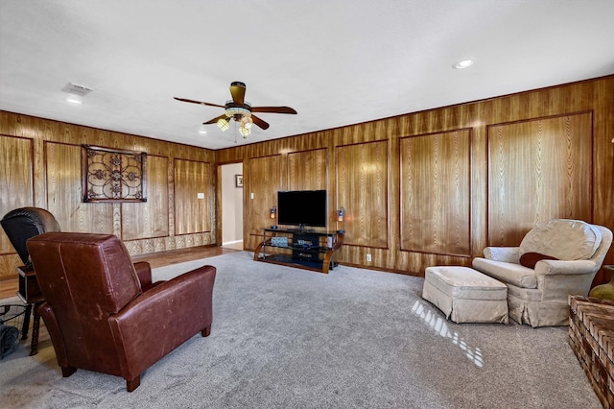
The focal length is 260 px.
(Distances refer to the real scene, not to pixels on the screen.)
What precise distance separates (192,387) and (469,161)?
164 inches

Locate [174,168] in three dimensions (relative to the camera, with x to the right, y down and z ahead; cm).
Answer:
(-313, -85, 620)

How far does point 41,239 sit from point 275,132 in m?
4.26

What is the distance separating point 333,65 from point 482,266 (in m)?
2.76

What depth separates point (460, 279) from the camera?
2.66m

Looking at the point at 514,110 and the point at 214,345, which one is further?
the point at 514,110

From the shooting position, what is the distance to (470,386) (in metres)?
1.70

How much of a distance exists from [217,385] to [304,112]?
3.62 meters

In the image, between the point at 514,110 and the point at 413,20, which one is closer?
the point at 413,20

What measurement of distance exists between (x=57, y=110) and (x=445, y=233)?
20.5 feet

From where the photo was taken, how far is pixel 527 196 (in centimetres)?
345

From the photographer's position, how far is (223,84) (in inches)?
122

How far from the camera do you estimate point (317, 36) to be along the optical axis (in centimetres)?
223

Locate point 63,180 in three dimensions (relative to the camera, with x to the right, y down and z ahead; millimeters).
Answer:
(-4307, -416, 4656)

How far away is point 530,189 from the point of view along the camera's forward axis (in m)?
3.43

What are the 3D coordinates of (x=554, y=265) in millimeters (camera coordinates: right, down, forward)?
(2235, 551, 2379)

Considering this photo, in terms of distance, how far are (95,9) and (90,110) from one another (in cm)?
284

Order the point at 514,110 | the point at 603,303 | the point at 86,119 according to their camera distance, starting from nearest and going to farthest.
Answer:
the point at 603,303
the point at 514,110
the point at 86,119

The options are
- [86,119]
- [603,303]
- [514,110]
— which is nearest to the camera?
[603,303]

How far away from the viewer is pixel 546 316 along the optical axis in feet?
8.05

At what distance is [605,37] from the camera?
7.49ft

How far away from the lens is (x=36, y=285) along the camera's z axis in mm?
2098
